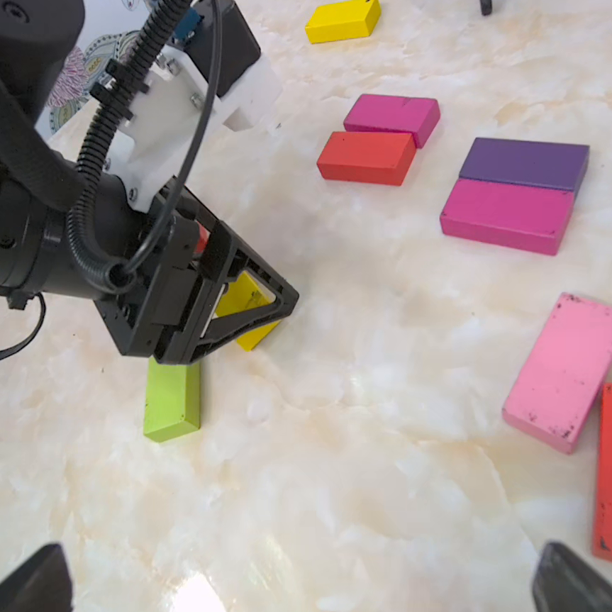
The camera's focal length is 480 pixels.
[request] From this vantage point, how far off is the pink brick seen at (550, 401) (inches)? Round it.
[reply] It's 8 in away.
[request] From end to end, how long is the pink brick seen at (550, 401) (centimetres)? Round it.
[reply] 6 cm or so.
